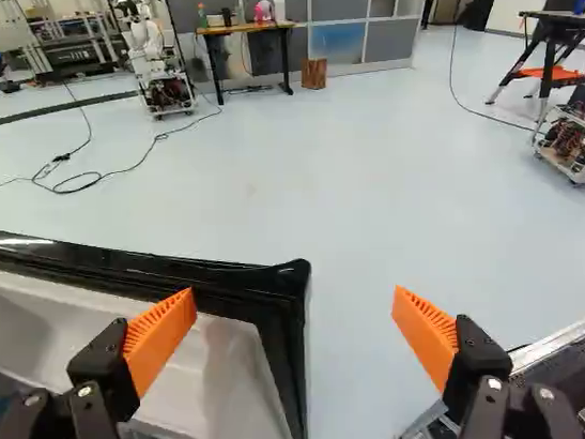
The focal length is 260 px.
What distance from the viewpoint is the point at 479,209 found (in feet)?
4.842

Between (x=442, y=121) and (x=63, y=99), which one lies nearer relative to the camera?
(x=442, y=121)

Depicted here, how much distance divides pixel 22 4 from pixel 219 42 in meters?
4.596

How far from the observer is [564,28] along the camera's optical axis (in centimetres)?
214.2

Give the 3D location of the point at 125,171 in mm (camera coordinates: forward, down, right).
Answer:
(1993, -361, -1279)

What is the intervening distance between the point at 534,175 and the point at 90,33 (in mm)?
6436

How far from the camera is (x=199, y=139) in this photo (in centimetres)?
238.9

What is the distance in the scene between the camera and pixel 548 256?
1.188m

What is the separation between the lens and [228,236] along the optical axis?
137.4cm

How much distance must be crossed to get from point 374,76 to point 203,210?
3473 millimetres

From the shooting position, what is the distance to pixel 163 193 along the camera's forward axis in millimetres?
1736

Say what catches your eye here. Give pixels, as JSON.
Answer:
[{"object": "door", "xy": [283, 288]}]

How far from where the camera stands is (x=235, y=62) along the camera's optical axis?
3.412m

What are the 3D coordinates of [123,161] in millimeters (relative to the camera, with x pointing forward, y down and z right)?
(2135, -474, -1385)

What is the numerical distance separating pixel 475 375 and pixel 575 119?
7.403 feet

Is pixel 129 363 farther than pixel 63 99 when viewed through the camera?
No

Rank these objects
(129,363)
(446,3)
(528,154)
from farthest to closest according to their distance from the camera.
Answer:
(446,3) → (528,154) → (129,363)

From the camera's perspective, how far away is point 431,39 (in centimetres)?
616.3
